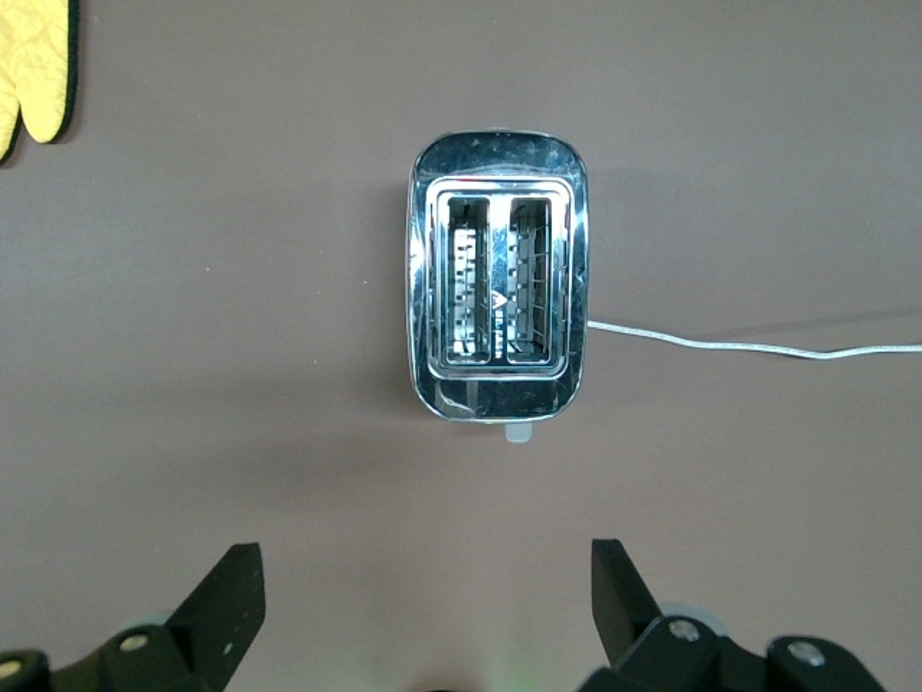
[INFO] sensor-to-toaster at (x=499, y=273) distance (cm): 47.7
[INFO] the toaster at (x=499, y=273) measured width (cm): 15.6
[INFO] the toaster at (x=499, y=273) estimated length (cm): 24.6
